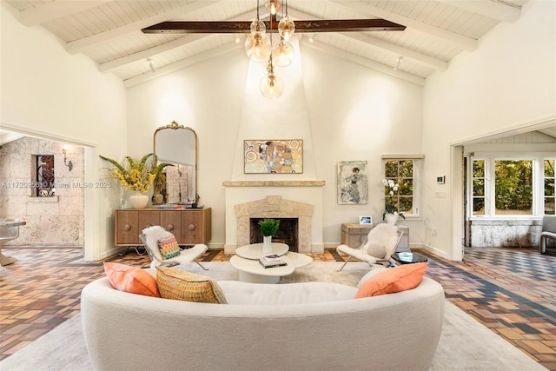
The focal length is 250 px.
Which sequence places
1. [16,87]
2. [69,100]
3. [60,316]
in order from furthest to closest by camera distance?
[69,100]
[16,87]
[60,316]

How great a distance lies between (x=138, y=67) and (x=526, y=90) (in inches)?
244

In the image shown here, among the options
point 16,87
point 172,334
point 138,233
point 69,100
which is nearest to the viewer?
point 172,334

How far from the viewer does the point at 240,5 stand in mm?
4355

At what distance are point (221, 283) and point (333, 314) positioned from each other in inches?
54.0

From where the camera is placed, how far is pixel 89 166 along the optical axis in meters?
4.38

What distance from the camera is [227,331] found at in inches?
45.3

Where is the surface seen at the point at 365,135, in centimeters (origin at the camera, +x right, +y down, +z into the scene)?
(185, -105, 523)

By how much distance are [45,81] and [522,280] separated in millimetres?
7041

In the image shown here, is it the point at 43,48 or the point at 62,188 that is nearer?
the point at 43,48

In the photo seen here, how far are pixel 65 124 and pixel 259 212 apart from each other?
340 centimetres

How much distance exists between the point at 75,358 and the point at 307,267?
2869mm

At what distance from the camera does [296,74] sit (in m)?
5.07

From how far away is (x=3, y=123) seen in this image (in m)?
2.79

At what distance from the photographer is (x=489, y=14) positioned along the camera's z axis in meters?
3.04

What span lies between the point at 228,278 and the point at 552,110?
4271 millimetres

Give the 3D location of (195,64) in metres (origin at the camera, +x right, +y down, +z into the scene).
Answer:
(-1.77, -2.57, 5.25)

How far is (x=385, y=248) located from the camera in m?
3.53

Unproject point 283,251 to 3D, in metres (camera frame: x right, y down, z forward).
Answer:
(0.08, 0.91, 3.38)

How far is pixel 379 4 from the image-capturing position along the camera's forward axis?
367cm

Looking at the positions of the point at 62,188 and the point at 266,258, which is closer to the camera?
the point at 266,258

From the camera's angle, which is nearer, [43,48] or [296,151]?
[43,48]

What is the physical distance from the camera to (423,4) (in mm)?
3447
